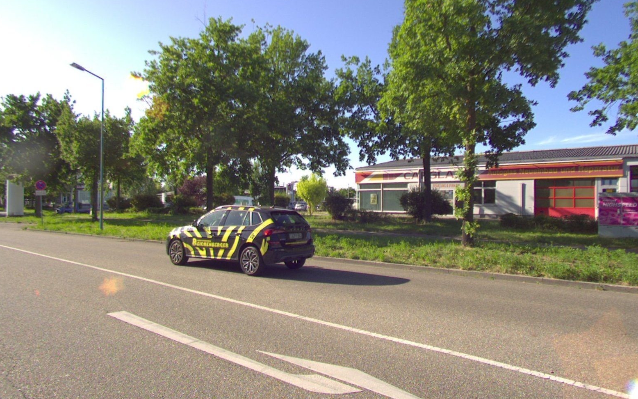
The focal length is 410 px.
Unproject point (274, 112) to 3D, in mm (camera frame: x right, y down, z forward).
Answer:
(-2069, -3886, 18767)

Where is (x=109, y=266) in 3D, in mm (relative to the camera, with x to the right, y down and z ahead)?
(-5308, 1640, 10269)

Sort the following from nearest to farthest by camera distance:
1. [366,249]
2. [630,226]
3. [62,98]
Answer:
[366,249] < [630,226] < [62,98]

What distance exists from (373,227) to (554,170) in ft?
48.0

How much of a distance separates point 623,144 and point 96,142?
3823 centimetres

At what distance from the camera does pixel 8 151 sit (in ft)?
101

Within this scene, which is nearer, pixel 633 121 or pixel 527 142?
pixel 633 121

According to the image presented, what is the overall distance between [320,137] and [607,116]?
1431cm

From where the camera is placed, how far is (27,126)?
3212 cm

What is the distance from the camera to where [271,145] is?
18211 millimetres

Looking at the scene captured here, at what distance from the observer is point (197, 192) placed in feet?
202

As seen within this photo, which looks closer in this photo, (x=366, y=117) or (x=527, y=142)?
(x=527, y=142)

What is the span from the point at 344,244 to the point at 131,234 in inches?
577

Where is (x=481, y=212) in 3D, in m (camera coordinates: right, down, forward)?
(12.11, 0.93, 30.71)

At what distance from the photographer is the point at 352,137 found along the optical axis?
20.6 metres

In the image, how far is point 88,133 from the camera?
2611cm

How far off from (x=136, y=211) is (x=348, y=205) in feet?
90.4

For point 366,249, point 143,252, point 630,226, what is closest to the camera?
point 366,249

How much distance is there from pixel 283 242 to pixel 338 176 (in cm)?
2112

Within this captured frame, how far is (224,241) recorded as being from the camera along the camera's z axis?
9542 mm

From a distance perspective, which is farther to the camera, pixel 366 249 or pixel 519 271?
pixel 366 249

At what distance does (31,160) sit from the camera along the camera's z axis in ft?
106

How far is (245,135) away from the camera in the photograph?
17131 millimetres
